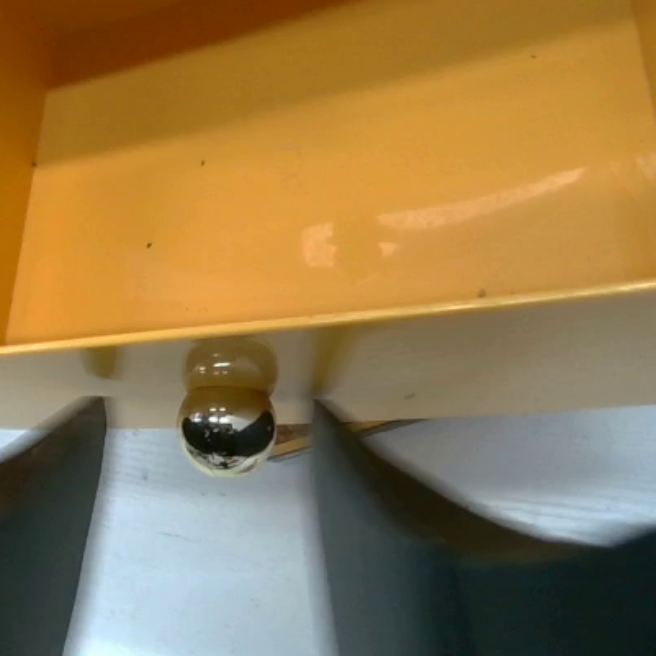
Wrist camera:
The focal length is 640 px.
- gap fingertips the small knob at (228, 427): 1.5 cm
